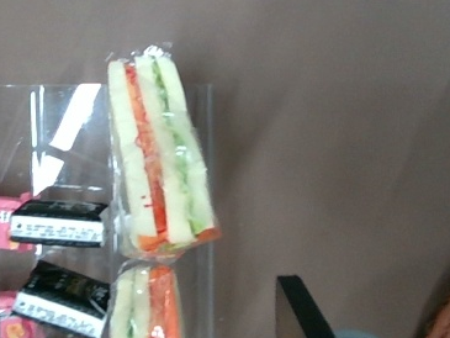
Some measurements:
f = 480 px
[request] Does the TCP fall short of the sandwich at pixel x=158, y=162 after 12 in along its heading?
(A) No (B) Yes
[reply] (A)
